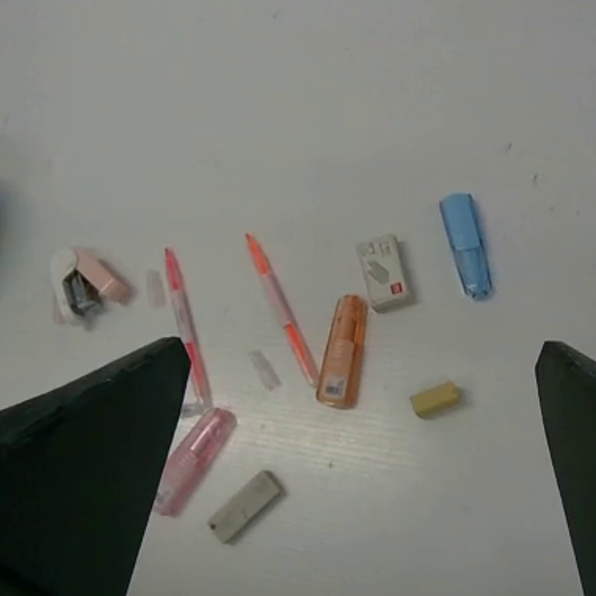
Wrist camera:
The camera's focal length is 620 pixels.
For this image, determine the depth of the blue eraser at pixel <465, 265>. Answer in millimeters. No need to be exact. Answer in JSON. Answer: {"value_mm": 457}
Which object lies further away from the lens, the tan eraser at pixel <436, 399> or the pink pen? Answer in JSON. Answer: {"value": "pink pen"}
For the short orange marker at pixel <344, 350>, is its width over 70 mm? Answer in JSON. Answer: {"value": false}
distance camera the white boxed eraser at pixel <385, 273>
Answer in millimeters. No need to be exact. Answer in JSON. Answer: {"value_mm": 463}
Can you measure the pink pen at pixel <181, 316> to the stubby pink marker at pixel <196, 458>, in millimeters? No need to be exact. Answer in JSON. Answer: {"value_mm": 117}
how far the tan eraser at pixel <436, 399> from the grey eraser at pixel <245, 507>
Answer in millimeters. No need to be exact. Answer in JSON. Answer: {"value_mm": 155}
